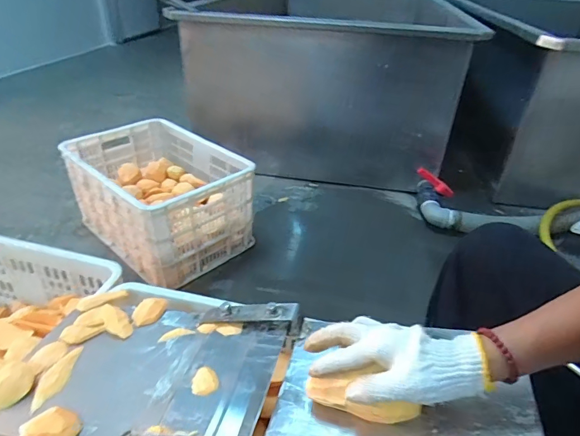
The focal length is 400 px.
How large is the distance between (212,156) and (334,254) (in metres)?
0.624

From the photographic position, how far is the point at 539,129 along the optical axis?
4.485 ft

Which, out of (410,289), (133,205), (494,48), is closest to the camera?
(133,205)

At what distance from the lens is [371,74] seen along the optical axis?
1352 millimetres

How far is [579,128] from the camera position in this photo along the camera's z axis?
1.344 m

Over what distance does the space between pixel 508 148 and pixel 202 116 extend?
1176mm

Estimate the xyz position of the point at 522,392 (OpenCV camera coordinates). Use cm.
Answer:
(23.6, 17.7, 40.1)

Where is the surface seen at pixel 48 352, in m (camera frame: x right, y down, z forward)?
(-0.339, 0.188, 0.558)

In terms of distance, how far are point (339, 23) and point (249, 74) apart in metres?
0.349

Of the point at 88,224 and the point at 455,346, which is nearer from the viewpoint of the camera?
the point at 455,346

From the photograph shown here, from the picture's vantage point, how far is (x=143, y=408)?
1.531 ft

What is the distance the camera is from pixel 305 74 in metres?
1.397

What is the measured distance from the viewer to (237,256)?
4.036ft

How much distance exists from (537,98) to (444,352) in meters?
1.245

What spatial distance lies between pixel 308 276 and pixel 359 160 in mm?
508

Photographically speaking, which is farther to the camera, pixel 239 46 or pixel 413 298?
pixel 413 298

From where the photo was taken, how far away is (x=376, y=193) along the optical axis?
1571mm

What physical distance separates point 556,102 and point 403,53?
0.522 meters

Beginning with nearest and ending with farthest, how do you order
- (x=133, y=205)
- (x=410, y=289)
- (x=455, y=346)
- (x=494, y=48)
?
(x=455, y=346) < (x=133, y=205) < (x=494, y=48) < (x=410, y=289)

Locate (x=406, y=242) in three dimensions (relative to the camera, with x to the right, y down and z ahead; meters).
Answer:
(0.437, 0.092, 1.497)

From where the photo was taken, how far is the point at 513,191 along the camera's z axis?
151.4 centimetres

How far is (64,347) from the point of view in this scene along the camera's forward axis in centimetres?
56.7

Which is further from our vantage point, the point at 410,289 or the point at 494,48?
the point at 410,289
